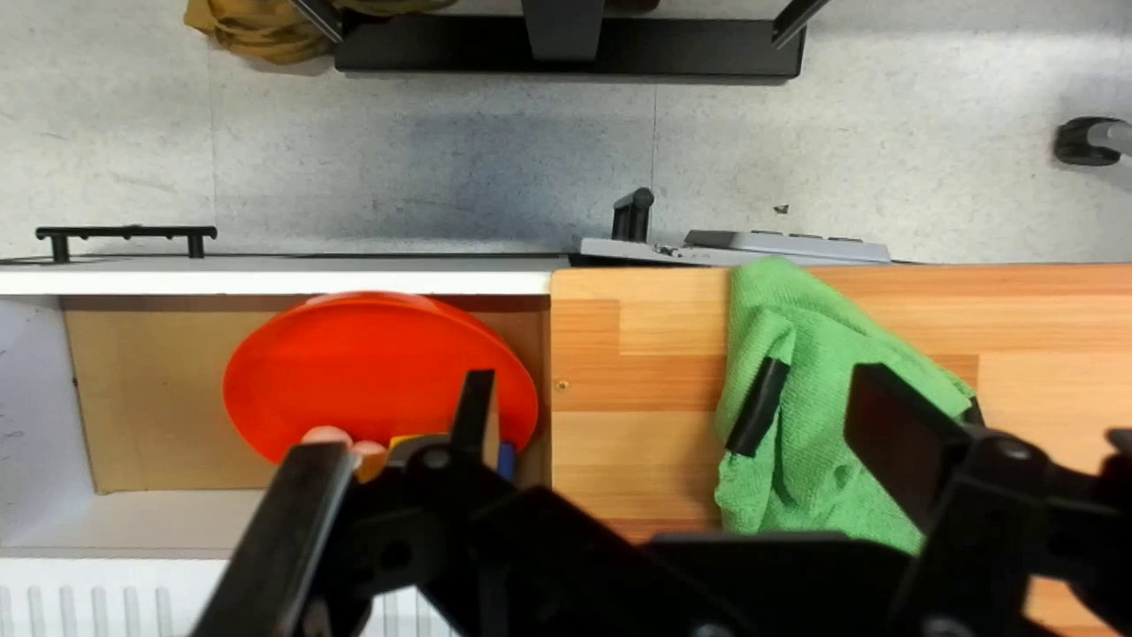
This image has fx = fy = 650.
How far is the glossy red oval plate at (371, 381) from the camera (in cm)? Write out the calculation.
Physical size ≈ 17.4 cm
Edge pixels: (223, 384), (523, 365)
Apparent size = sqrt((523 - 223)^2 + (384 - 365)^2) = 301 px
Distance = focal length * physical size / apparent size = 650 * 17.4 / 301 = 37.6 cm
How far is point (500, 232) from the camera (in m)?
0.934
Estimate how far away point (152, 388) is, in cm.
45.1
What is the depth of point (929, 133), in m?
0.891
